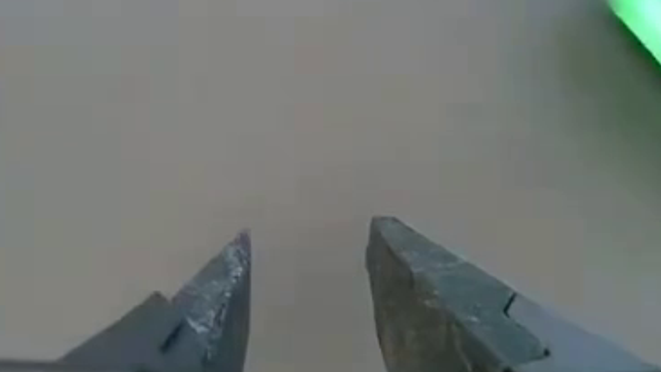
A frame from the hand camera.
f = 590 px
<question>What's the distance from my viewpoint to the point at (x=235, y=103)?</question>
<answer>Close to 23.1 cm.</answer>
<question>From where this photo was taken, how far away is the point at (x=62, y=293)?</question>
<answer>Depth: 22.2 cm.</answer>
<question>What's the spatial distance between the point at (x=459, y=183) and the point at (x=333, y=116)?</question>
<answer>It's about 5.4 cm.</answer>
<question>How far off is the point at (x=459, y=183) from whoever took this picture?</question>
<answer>That's 23.3 cm.</answer>
